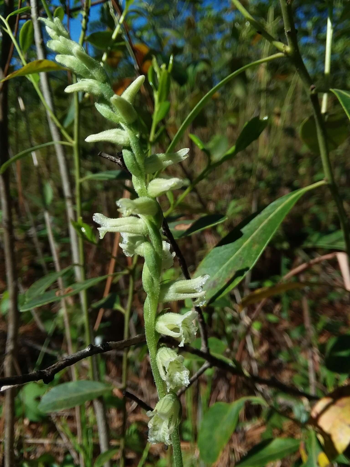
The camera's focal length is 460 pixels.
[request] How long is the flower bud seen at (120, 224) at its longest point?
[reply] approximately 0.012 metres
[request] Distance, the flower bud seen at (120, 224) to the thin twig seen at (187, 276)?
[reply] approximately 0.030 metres
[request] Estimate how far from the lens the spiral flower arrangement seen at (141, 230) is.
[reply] approximately 0.099 metres
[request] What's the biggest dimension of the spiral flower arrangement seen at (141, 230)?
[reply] approximately 0.100 metres
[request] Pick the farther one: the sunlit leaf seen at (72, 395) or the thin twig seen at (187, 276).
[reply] the sunlit leaf
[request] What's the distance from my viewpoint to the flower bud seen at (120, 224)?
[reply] approximately 0.099 metres
